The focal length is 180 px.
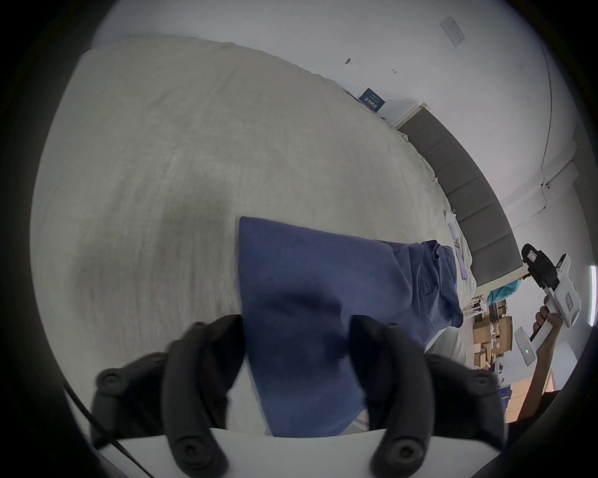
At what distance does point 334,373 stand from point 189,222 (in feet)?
0.527

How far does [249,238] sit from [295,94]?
13.96 inches

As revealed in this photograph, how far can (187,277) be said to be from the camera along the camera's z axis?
3.80 inches

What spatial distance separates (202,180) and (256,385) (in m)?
0.163

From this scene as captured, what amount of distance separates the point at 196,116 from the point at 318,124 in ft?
0.684

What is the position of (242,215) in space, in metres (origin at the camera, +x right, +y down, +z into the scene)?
(-0.045, -0.019, 0.134)

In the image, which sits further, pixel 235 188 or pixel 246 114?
pixel 246 114

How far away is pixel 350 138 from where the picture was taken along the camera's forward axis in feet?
1.066

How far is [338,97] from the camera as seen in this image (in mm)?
495

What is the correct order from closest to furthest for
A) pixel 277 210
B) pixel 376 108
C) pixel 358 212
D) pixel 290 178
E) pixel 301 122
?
pixel 277 210 < pixel 290 178 < pixel 358 212 < pixel 301 122 < pixel 376 108

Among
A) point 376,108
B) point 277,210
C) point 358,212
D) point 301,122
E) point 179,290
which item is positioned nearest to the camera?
point 179,290

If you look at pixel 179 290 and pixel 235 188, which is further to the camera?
pixel 235 188

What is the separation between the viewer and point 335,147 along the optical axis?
0.267m

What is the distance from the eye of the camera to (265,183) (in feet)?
0.519

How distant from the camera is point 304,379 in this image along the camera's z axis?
105 millimetres

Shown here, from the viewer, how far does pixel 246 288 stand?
0.117 m

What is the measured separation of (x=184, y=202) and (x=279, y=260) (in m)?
0.086

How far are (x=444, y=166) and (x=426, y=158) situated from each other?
0.436 feet

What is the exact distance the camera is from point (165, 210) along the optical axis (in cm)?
10.2

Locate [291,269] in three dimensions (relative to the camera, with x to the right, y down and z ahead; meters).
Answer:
(-0.006, 0.024, 0.136)

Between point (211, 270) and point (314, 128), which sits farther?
point (314, 128)

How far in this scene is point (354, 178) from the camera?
256mm

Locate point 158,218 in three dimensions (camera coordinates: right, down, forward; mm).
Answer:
(-99, -15, 97)
